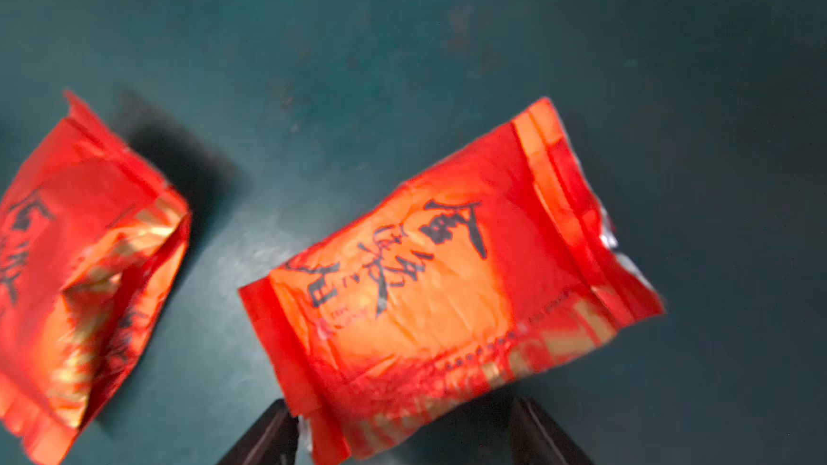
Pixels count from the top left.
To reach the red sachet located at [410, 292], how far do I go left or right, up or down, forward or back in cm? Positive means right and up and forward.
[+0.3, +4.1, +0.3]
